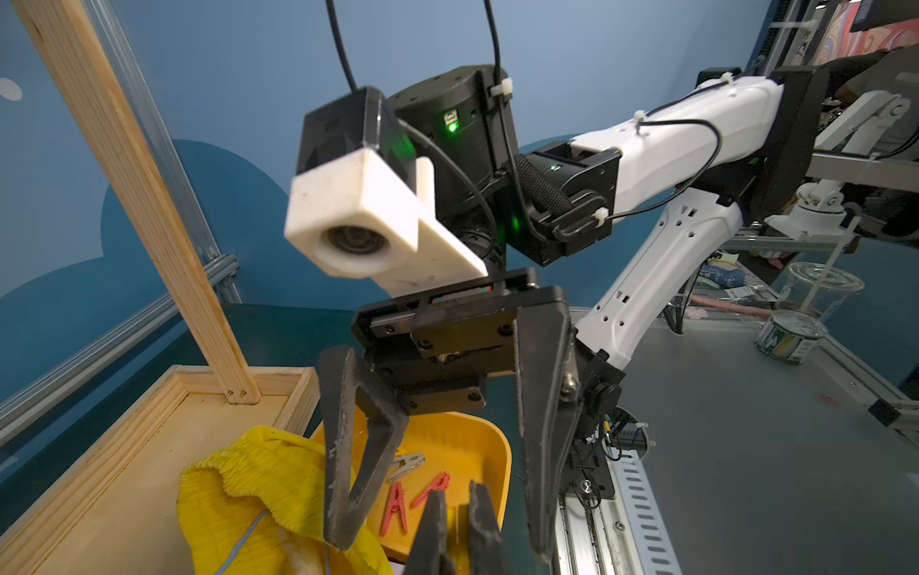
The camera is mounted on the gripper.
the red clothespin at pixel [397, 494] depth along approach from the fingertips - 19.8 centimeters
